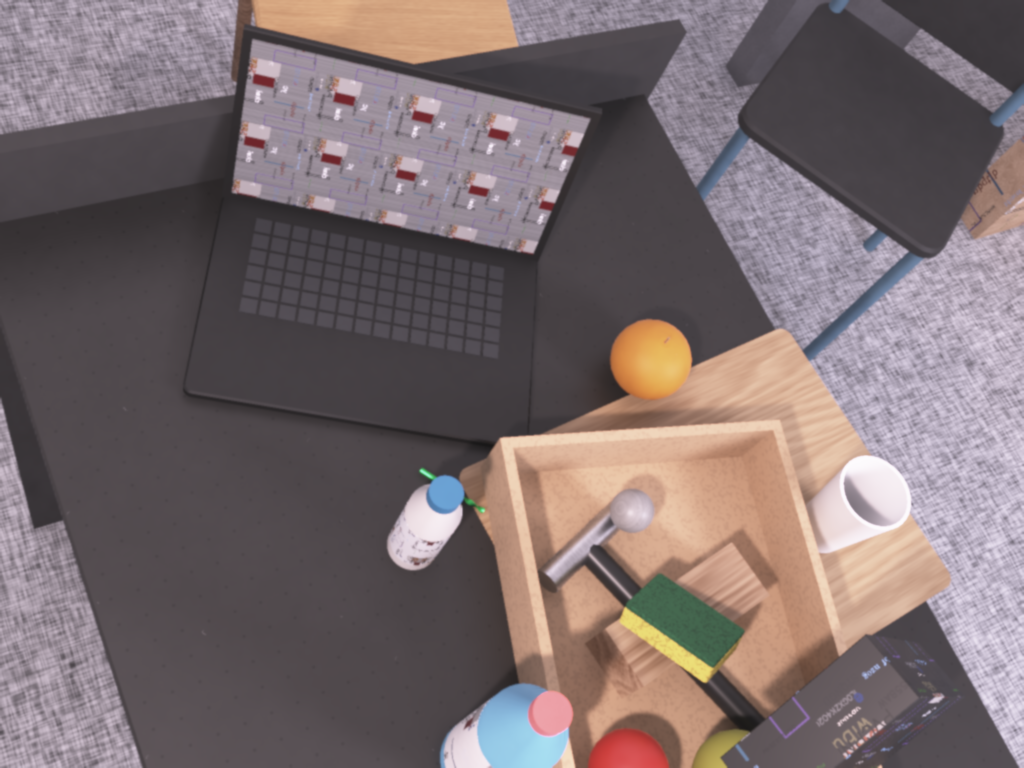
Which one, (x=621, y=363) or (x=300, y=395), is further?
(x=621, y=363)

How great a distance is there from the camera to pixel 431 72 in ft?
3.528

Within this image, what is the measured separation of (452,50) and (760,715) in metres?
1.266

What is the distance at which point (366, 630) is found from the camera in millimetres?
1053

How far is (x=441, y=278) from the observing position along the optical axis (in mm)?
1221

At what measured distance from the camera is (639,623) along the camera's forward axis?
1.041 meters

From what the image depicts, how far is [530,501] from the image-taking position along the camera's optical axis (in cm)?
114.9

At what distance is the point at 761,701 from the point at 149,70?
179.5 centimetres

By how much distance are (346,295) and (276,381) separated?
0.399 ft

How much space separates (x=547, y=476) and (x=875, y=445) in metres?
1.440

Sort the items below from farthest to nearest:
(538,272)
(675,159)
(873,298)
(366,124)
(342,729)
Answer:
(873,298) → (675,159) → (538,272) → (366,124) → (342,729)

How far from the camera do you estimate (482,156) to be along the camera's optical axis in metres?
1.151

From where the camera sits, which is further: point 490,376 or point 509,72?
point 509,72

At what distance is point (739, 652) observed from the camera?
3.742ft

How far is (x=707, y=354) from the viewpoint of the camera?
1290 millimetres

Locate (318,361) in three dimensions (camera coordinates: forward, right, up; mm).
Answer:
(1141, -190, 22)

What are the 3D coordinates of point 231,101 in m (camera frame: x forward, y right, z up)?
(1.130, -0.272, 0.274)
